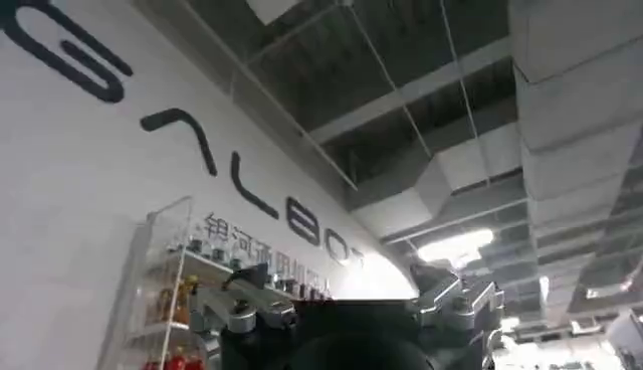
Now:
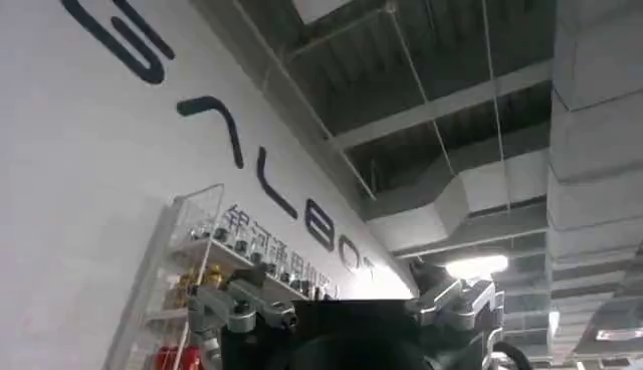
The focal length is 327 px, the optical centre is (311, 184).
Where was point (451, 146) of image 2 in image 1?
[425, 129]
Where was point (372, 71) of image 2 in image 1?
[338, 64]
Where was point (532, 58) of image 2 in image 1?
[492, 34]
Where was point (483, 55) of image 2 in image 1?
[445, 36]
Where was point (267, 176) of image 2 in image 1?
[243, 180]
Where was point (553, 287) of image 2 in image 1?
[538, 253]
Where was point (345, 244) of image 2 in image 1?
[331, 237]
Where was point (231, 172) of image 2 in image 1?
[204, 181]
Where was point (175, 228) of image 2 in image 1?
[150, 244]
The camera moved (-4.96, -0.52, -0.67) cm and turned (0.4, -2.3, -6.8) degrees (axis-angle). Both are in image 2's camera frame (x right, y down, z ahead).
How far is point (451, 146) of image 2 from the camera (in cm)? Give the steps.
Match in image 1: (425, 129)
Lens distortion: small
Corrected for the turn = (425, 129) rotated by (-0.4, 2.3, 6.8) degrees = (445, 145)
Disparity in x = 445 − 451 = -6 px, too small to triangulate
Depth by eye ≈ 292.1 cm
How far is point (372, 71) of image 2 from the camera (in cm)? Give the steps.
Match in image 1: (338, 64)
Lens distortion: small
Corrected for the turn = (338, 64) rotated by (-0.4, 2.3, 6.8) degrees = (365, 71)
Disparity in x = 365 − 372 = -7 px, too small to triangulate
Depth by eye ≈ 258.6 cm
